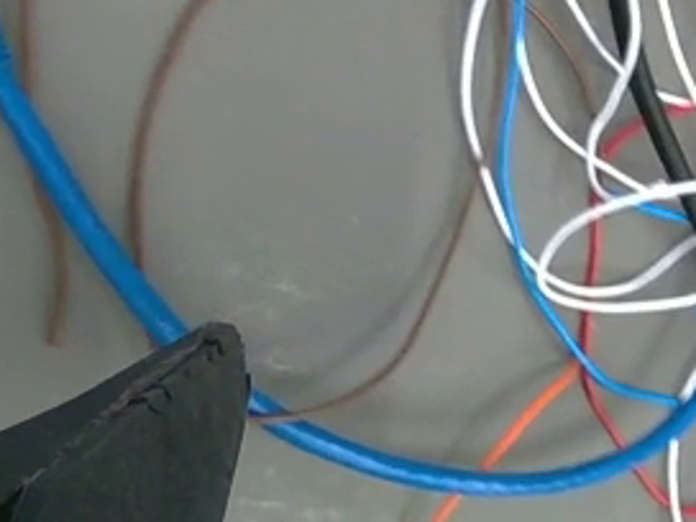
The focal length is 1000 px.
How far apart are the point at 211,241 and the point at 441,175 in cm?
6.2

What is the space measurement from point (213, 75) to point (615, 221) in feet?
0.40

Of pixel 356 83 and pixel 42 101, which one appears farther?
pixel 356 83

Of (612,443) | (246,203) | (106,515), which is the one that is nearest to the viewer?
(106,515)

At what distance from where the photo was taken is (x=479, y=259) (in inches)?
10.30

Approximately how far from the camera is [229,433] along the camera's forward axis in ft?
0.47

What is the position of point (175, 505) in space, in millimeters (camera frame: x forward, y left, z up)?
(122, 20, -28)

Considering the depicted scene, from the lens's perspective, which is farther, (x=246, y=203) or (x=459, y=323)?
(x=459, y=323)

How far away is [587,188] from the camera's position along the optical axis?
0.909ft

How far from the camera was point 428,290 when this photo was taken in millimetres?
255

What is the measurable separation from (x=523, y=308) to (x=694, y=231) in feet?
0.19

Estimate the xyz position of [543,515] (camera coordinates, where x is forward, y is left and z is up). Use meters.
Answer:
(0.273, -0.054, -0.070)

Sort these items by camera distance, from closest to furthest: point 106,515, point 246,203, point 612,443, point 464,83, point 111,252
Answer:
point 106,515, point 111,252, point 246,203, point 464,83, point 612,443

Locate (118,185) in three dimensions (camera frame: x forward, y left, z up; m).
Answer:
(0.221, 0.048, 0.016)

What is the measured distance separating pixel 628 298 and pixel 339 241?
9.3 cm

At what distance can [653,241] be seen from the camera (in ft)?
0.94

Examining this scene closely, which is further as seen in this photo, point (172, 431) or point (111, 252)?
point (111, 252)

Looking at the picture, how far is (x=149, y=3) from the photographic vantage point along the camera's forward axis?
0.731 ft

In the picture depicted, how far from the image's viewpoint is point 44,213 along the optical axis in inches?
8.43

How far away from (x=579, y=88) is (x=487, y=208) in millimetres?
46

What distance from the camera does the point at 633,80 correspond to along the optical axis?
262 millimetres

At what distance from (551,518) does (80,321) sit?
0.451 ft

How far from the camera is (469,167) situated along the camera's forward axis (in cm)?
25.9
